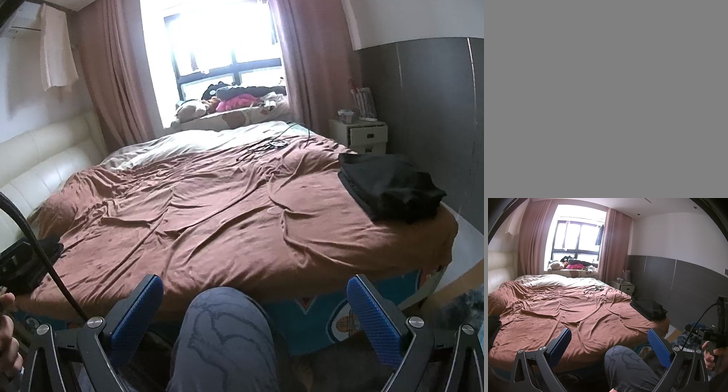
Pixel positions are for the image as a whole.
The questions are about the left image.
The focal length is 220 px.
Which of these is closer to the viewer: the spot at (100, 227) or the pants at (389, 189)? The pants at (389, 189).
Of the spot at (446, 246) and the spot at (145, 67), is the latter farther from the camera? Yes.
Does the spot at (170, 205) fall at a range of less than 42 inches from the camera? Yes.
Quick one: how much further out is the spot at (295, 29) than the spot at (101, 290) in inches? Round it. 51 inches.
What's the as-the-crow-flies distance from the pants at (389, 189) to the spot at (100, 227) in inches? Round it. 33 inches.
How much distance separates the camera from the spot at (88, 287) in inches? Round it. 15 inches.
